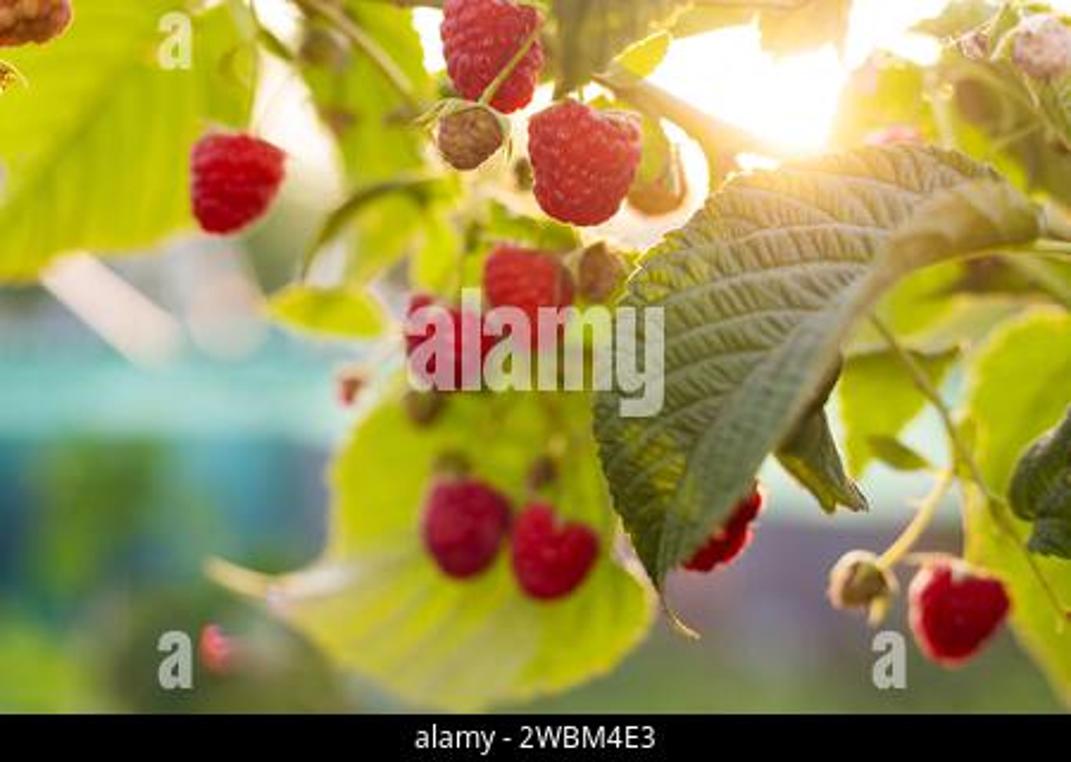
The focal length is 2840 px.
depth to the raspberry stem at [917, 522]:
55.4 cm
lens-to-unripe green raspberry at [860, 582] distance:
56.4 cm
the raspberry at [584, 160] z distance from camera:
43.3 cm
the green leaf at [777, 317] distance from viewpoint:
38.9 cm
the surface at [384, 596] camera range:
69.4 cm
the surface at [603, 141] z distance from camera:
44.1 cm
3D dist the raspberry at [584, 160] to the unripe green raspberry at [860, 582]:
16.1 cm
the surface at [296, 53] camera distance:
58.0 cm
